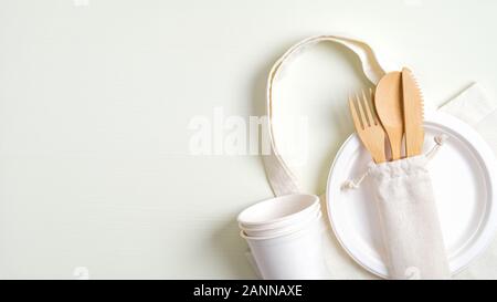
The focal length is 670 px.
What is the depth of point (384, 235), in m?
0.81
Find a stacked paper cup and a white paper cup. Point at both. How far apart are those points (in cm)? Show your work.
Stacked paper cup: at (285, 237), depth ≈ 76.1 cm
White paper cup: at (291, 253), depth ≈ 76.9 cm
Difference across the image ≈ 2.1 cm
Depth difference = 76.9 - 76.1 = 0.8 cm
Straight-line distance = √(difference across the image² + depth difference²) = √(2.1² + 0.8²) = 2.2 cm
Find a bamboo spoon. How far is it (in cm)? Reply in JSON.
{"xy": [391, 110], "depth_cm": 79.9}
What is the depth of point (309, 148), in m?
0.84
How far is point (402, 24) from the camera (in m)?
0.82
